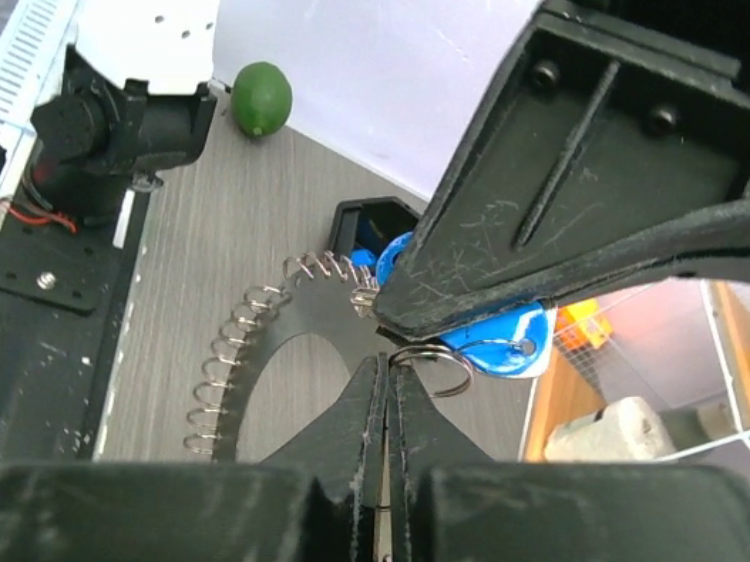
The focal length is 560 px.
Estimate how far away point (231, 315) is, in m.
0.48
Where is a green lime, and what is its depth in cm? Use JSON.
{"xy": [263, 98], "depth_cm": 57.8}
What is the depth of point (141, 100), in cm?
32.4
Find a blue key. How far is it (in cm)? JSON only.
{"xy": [500, 346], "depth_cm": 13.4}
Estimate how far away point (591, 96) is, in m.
0.13
